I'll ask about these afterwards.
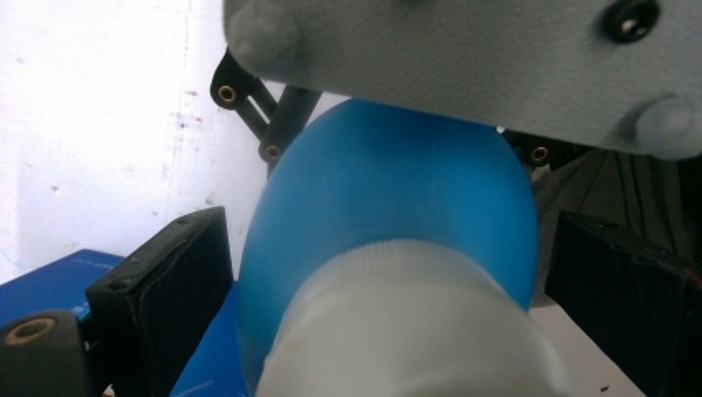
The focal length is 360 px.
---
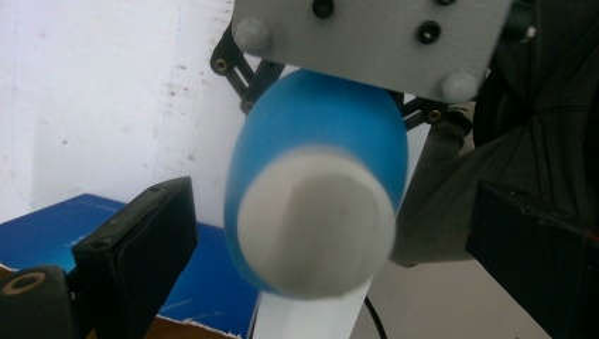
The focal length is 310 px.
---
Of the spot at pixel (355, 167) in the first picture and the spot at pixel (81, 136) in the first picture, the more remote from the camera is the spot at pixel (81, 136) in the first picture.
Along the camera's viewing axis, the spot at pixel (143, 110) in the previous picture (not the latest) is 34 cm out.
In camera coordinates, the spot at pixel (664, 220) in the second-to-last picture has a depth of 42 cm.
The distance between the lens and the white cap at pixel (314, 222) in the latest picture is 5 cm.
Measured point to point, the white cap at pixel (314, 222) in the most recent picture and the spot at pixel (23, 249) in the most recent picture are 31 cm apart.
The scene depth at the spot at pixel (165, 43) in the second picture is 34 cm.
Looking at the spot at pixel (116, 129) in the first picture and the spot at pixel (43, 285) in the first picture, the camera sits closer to the spot at pixel (43, 285) in the first picture.
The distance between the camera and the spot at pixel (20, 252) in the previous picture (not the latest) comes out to 37 cm.
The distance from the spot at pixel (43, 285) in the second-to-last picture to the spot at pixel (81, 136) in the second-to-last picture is 14 cm.
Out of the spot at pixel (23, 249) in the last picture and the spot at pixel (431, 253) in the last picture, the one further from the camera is the spot at pixel (431, 253) in the last picture.
